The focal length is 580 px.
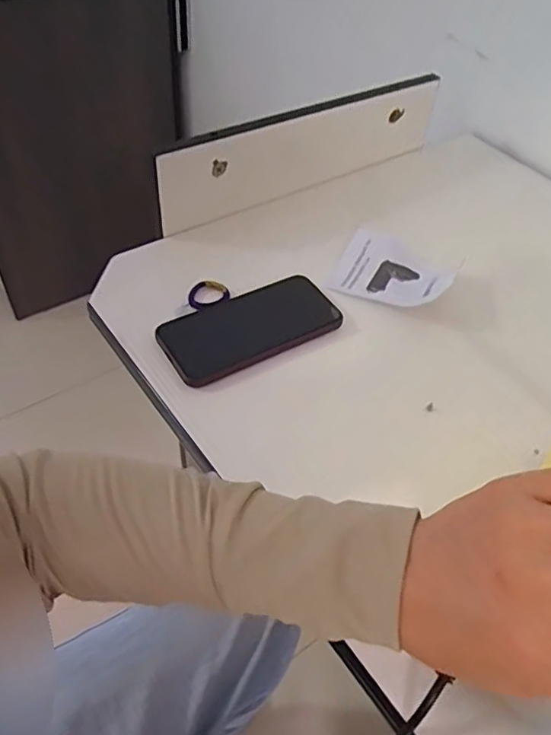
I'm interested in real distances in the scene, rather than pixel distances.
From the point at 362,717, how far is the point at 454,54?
1085 millimetres

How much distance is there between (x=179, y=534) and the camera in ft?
0.948

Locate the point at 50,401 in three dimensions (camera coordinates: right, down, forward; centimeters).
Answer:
(-55.4, 8.4, 143.0)

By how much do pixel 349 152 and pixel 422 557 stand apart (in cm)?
55.6

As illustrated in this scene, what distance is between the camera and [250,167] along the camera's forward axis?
2.066 feet

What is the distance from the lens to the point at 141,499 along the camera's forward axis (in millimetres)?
300

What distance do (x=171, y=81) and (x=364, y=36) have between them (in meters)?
0.576

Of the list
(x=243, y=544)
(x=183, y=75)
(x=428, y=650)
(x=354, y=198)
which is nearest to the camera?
(x=428, y=650)

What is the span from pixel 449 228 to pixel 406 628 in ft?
1.702

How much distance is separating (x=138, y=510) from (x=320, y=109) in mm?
498

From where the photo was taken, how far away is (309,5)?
5.007 ft

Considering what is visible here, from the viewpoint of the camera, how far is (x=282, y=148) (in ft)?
2.085

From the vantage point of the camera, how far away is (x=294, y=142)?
0.636 metres

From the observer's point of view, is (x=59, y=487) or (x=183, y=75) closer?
(x=59, y=487)

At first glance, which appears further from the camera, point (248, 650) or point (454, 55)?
point (454, 55)

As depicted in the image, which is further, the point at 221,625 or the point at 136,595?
the point at 221,625

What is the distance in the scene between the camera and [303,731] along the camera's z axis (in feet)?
3.269

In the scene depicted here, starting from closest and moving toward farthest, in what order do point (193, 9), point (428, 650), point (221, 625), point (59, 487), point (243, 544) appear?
point (428, 650)
point (243, 544)
point (59, 487)
point (221, 625)
point (193, 9)

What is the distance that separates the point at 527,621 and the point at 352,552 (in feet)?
0.270

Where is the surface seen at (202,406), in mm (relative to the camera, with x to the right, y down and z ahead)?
(-61, 33, 486)

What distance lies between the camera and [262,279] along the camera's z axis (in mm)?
624

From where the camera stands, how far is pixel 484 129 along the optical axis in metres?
0.845

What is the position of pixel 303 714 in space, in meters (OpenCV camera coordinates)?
(0.050, 0.619, 1.014)
